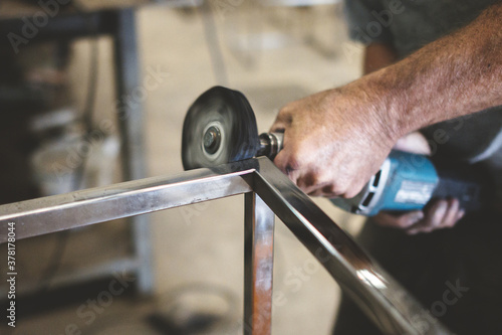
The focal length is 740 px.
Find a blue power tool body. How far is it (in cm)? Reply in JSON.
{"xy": [416, 186], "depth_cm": 96.3}
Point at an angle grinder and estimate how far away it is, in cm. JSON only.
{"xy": [384, 189], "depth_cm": 94.1}
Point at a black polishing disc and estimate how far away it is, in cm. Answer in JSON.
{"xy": [219, 130], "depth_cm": 82.0}
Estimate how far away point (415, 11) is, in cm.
100.2
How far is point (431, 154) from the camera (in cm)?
101.2
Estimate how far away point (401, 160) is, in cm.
94.5
